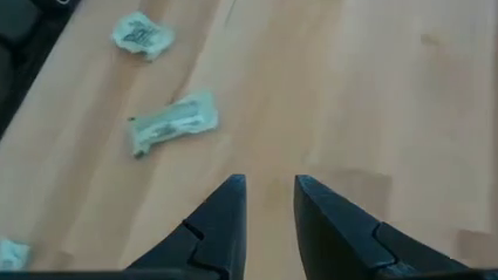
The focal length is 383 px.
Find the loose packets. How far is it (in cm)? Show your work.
Position in the image: (173, 122)
Endpoints: (132, 138), (215, 107)
Apparent span = sqrt((215 - 132)^2 + (138 - 107)^2) = 89 px
Physical span: about 5.5 cm
Distance = focal length * physical span / apparent span = 383 * 5.5 / 89 = 23.7 cm
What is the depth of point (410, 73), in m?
0.211
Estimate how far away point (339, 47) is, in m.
0.233
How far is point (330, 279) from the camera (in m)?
0.075
